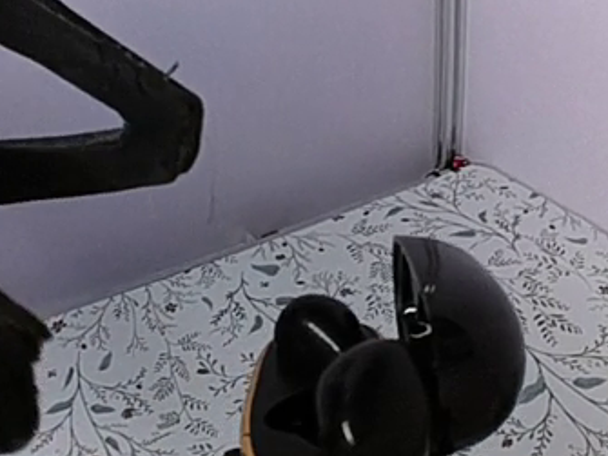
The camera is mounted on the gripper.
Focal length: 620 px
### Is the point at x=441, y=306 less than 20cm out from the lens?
Yes.

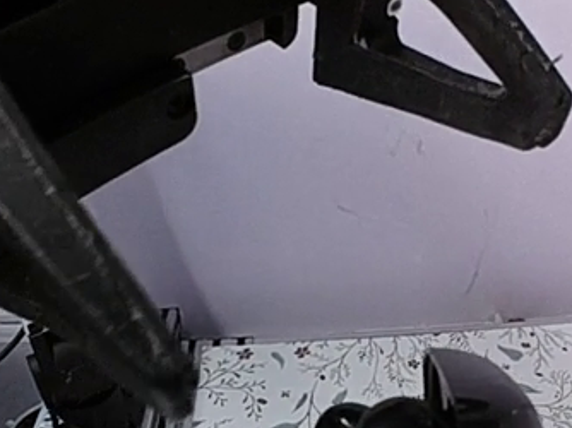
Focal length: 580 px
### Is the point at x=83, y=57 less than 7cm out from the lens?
No.

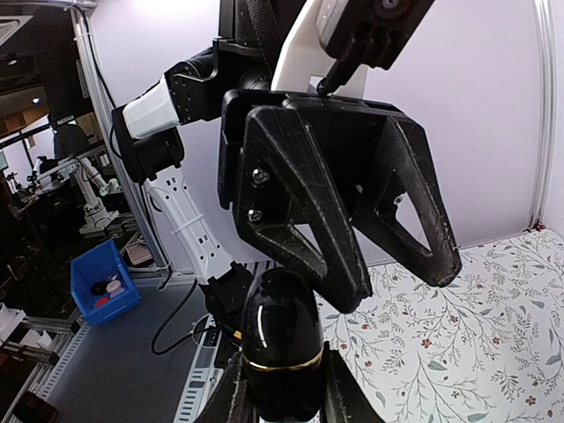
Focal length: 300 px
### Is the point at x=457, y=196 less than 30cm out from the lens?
No.

